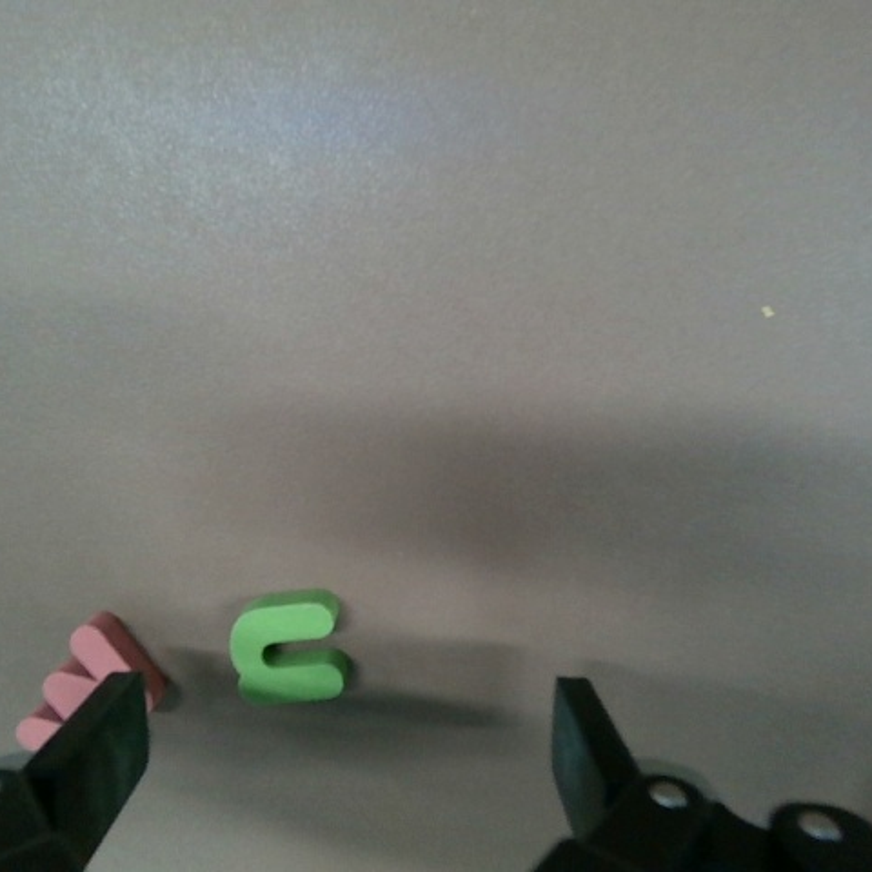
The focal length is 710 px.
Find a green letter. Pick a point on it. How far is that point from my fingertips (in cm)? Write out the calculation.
Where the fingertips would meet: at (356, 694), depth ≈ 16.4 cm
Green letter: at (298, 616), depth ≈ 15.3 cm
Forward = object depth − fingertip depth = 15.3 − 16.4 = -1.1 cm
Right of the fingertips ≈ -1.2 cm
Down from the fingertips ≈ -2.1 cm
Total distance = √(forward² + right² + down²) = √((-1.1)² + (-1.2)² + (-2.1)²) = 2.7 cm
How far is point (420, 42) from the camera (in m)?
0.140
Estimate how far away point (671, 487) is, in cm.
15.2
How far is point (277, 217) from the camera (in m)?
0.147
